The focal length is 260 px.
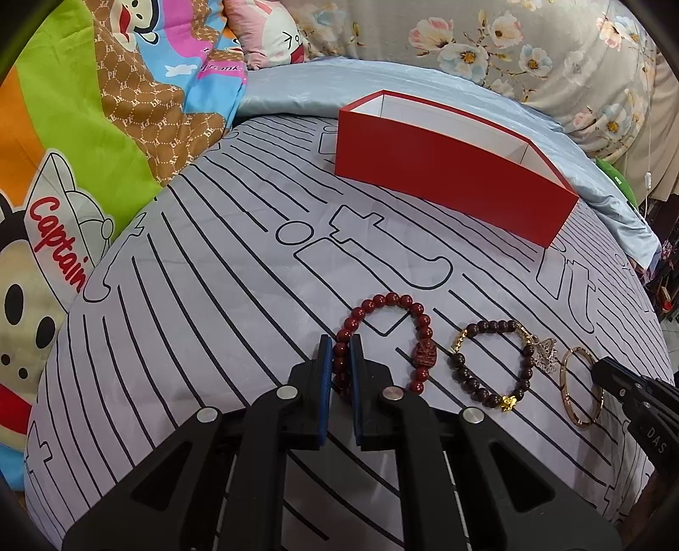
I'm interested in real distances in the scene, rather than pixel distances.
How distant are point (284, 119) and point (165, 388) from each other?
38.3cm

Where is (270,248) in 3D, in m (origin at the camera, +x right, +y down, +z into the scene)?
(-0.045, -0.017, 0.165)

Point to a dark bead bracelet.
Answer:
[488, 331]

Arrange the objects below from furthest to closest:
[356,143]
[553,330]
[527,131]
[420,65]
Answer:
[420,65] > [527,131] > [356,143] > [553,330]

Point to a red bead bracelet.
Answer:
(395, 301)

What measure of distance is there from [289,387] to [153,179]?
0.323m

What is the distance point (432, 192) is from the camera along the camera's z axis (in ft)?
0.697

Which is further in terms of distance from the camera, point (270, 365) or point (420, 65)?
point (420, 65)

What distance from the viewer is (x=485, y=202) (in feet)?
0.646

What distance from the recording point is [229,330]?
4.98 inches

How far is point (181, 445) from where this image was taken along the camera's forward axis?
0.153ft

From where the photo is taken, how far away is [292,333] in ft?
0.425

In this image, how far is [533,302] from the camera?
154 millimetres

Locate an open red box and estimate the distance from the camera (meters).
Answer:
(450, 178), 0.196 meters

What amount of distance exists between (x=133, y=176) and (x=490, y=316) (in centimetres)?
34.7

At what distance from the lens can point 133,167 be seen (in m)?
0.200

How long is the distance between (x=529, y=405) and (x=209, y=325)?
18.8 centimetres

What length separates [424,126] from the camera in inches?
12.46

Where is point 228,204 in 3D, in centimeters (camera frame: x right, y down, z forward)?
(-9.0, -5.7, 19.2)

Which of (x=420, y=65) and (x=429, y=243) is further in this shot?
(x=420, y=65)

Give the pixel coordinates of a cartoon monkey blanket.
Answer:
(85, 148)
